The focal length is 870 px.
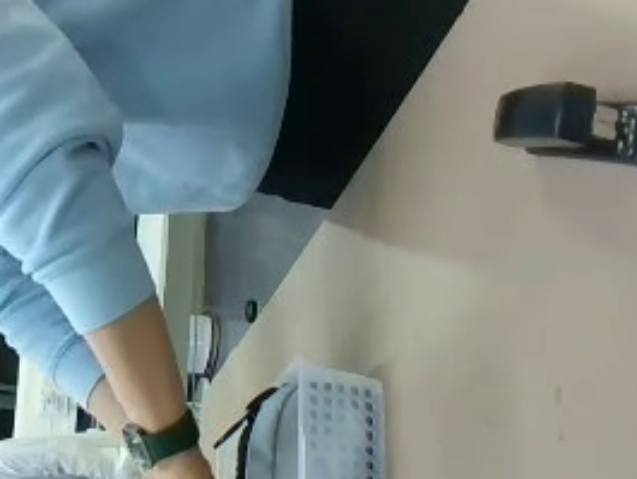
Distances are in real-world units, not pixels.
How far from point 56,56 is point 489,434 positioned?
426mm

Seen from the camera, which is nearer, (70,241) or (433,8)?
(70,241)

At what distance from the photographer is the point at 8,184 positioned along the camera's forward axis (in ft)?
2.09

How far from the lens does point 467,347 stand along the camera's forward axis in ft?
1.86

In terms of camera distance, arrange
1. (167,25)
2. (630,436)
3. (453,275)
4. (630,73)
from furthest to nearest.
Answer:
(167,25), (453,275), (630,73), (630,436)

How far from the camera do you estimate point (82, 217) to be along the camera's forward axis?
0.66 m

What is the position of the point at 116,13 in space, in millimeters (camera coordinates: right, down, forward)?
(-171, -204, 744)

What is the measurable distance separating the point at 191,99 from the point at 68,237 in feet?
0.69

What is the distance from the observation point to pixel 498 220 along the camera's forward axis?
1.829 ft

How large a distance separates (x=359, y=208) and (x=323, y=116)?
0.350ft

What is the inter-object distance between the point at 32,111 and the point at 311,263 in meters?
0.38

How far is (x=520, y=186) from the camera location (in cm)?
53.4

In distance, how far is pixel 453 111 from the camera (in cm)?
64.3

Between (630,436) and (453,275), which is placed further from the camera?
(453,275)

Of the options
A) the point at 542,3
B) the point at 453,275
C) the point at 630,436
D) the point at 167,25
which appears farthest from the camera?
the point at 167,25

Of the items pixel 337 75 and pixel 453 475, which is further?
pixel 337 75

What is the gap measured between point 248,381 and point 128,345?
1.417 feet

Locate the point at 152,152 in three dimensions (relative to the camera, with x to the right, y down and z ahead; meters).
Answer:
(-0.159, -0.086, 0.841)

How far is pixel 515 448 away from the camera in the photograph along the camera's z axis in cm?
49.0

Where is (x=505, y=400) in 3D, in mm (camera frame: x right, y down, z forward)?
(115, 94, 514)

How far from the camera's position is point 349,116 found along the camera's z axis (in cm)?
85.0

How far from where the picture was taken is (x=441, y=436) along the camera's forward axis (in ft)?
1.91

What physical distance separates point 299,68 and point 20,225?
0.31 m
